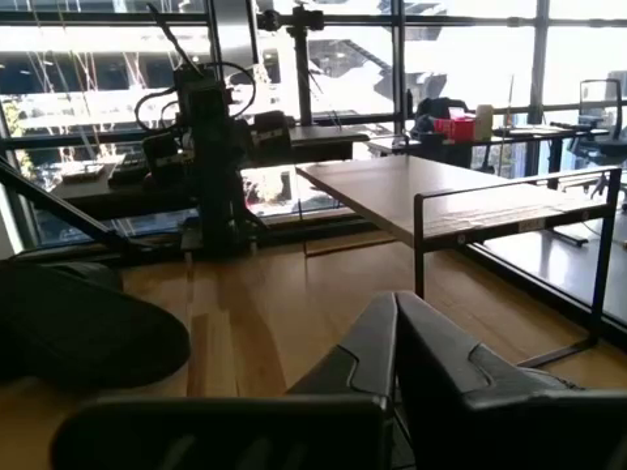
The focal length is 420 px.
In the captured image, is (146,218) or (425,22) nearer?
(146,218)

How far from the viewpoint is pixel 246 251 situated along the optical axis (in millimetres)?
728

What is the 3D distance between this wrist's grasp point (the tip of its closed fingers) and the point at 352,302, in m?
0.424

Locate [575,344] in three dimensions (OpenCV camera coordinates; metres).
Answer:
(0.264, 0.110, 0.400)

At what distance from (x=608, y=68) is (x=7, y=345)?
5.021m

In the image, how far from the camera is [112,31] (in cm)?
304.2

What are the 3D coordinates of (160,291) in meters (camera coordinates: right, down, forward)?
(-0.207, 0.077, 0.599)

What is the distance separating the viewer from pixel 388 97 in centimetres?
364.3

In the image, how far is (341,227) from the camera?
79.8cm

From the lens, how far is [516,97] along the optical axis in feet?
12.420

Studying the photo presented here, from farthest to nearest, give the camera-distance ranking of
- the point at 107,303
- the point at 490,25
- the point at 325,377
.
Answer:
the point at 490,25, the point at 107,303, the point at 325,377

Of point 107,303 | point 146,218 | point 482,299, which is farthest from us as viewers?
point 146,218

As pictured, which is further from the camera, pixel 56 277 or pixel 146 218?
pixel 146 218

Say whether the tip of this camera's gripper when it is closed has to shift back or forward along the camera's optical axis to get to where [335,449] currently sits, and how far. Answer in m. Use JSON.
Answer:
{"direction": "back", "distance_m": 0.072}

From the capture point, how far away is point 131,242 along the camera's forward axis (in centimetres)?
72.3

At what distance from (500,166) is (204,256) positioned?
3.265 meters

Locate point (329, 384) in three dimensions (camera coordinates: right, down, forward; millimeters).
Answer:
(2, 21, 61)

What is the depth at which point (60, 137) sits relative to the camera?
3173 millimetres

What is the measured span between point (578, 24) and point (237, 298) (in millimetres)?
4548

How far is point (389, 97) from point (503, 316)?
3.465 metres

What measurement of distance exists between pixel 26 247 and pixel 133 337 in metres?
0.527

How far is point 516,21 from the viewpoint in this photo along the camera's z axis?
3.575m

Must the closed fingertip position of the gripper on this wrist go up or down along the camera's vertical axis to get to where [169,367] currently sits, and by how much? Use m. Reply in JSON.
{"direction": "down", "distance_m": 0.108}

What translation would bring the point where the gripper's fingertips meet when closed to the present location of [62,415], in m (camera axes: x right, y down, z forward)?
(-0.231, 0.133, 0.267)

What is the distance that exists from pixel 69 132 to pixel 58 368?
10.722 ft

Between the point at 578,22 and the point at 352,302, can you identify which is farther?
the point at 578,22

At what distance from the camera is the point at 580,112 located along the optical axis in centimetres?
396.4
